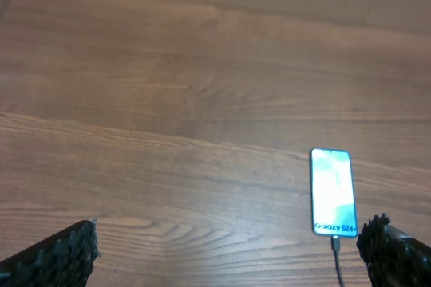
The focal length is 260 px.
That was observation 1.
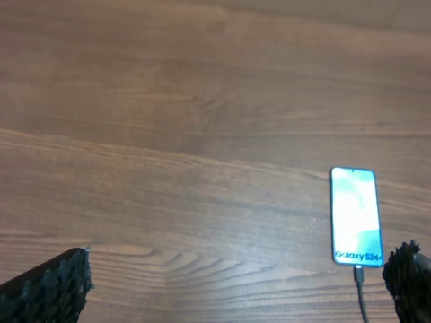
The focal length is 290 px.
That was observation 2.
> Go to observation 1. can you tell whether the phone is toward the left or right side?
right
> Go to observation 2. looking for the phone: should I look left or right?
right
